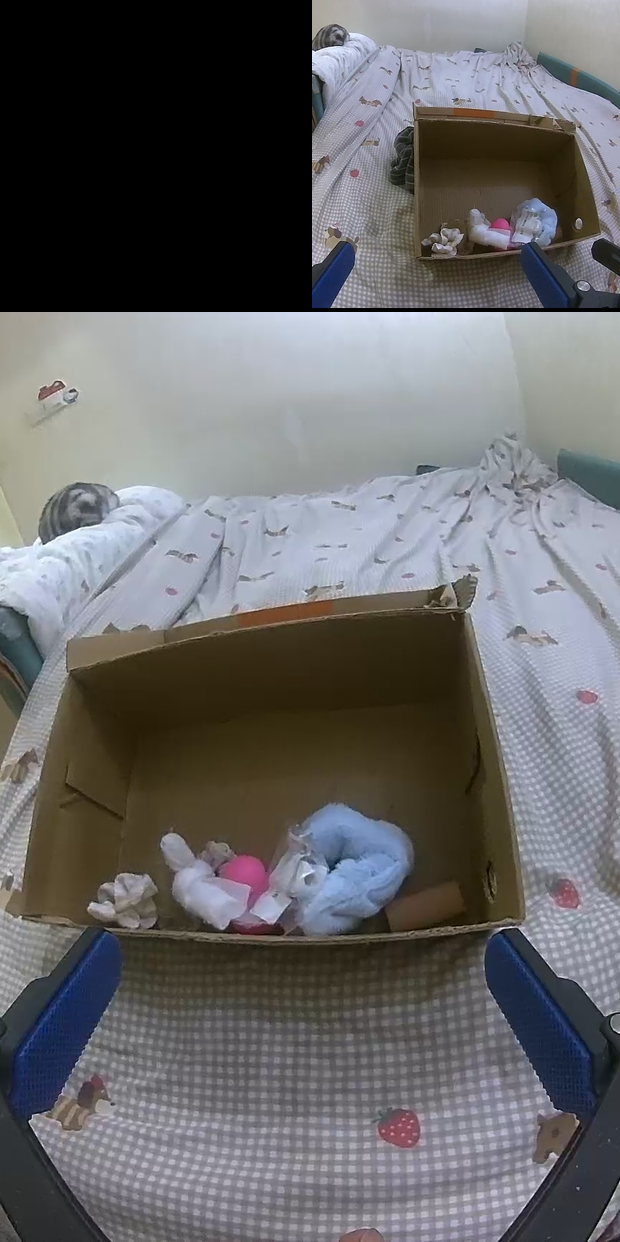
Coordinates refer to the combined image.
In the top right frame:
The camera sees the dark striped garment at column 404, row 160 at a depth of 36 centimeters.
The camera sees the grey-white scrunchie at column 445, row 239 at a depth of 25 centimeters.
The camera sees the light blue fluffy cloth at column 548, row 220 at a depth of 28 centimeters.
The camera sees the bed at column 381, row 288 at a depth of 20 centimeters.
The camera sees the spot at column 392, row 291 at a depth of 20 centimeters.
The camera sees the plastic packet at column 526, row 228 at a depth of 27 centimeters.
